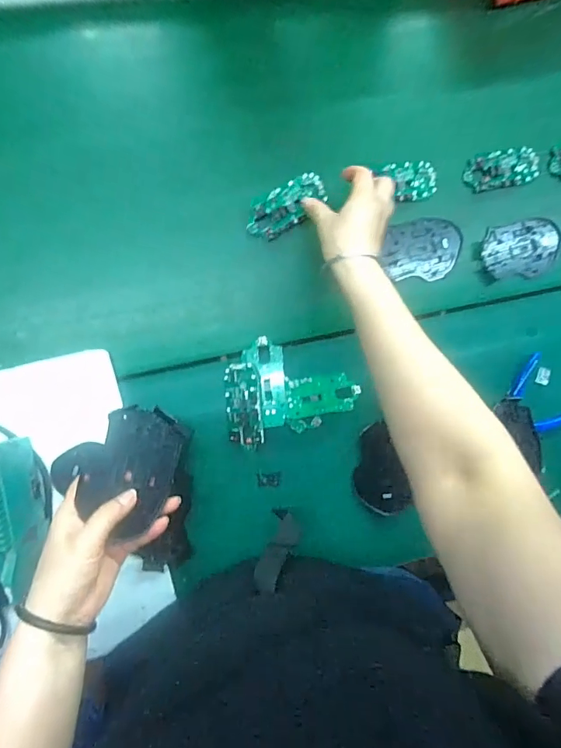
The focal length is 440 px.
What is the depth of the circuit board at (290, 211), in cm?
50.9
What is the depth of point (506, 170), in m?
0.55
